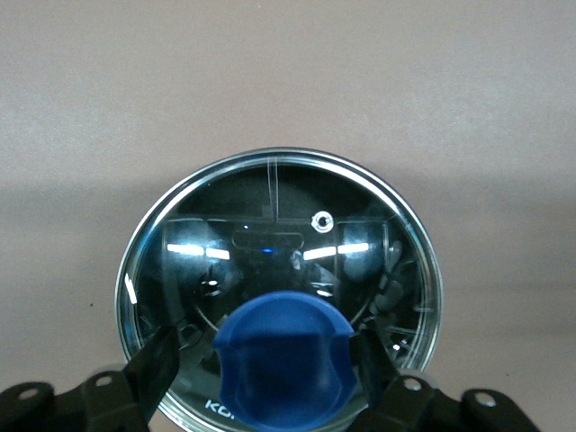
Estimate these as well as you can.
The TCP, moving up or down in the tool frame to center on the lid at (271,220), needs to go 0.06 m up.
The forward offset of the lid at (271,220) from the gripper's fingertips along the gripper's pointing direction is 0.02 m.
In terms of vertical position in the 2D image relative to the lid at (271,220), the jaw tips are further down.
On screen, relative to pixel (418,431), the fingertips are higher.
